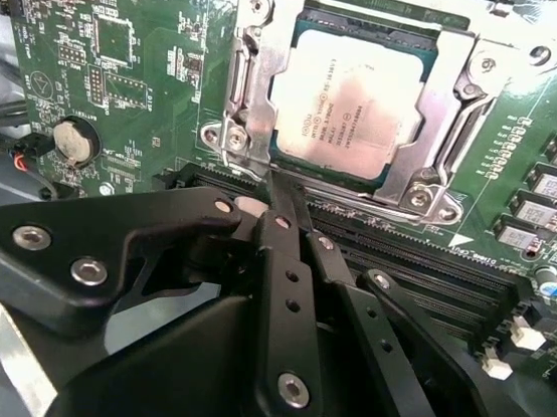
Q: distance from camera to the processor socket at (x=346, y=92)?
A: Around 13 cm.
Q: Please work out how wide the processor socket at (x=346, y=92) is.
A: Around 5 cm.
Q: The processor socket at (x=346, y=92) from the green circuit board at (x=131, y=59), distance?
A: Around 9 cm.
